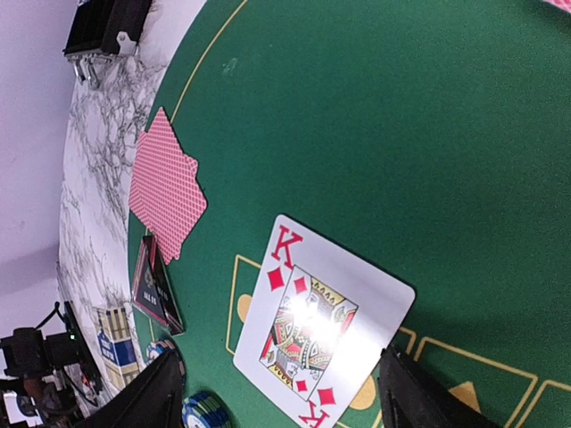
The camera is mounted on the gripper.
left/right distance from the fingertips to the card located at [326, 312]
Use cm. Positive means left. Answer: -1.7
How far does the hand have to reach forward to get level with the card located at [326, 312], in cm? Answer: 2.3
